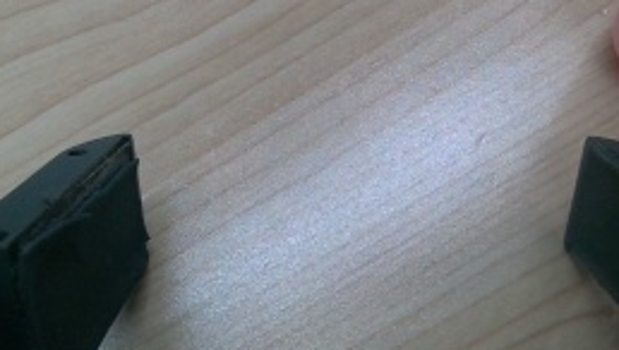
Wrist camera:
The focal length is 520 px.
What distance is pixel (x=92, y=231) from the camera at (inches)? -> 2.9 in
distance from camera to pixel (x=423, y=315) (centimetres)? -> 9.5 cm
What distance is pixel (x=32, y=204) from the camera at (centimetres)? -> 6.7 cm
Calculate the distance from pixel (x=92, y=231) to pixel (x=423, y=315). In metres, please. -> 0.058 m
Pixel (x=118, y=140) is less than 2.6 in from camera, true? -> No
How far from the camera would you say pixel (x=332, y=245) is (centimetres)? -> 10.1 cm
